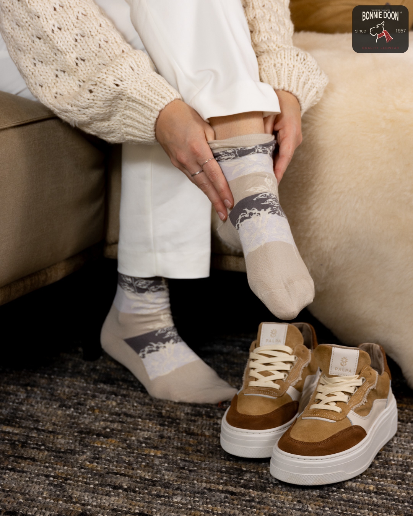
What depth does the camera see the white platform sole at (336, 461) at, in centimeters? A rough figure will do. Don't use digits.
Ninety centimetres.
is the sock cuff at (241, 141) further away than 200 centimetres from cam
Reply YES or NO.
NO.
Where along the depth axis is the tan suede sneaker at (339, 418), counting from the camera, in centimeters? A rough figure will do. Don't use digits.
Ninety-one centimetres.
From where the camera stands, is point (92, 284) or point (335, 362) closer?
Point (335, 362).
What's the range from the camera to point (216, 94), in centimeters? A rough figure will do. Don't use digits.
Ninety-two centimetres.
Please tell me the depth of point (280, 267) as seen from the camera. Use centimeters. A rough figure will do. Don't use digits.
Eighty-six centimetres.
